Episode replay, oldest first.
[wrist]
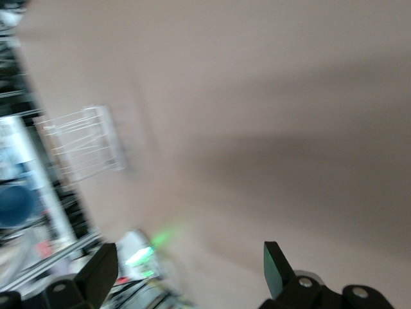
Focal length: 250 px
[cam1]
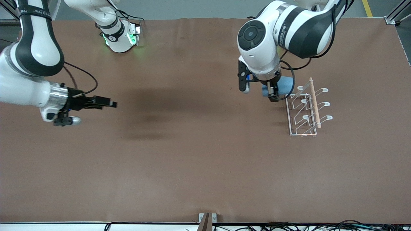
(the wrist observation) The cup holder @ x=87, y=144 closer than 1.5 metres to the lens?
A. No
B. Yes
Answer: B. Yes
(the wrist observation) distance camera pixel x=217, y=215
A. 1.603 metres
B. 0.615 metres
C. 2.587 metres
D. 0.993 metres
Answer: B. 0.615 metres
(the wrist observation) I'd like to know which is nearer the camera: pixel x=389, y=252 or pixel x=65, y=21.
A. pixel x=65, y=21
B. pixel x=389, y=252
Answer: B. pixel x=389, y=252
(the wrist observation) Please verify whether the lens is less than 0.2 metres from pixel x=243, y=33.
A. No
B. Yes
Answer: A. No
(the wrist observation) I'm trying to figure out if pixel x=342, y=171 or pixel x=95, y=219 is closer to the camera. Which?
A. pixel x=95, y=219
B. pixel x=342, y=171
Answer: B. pixel x=342, y=171
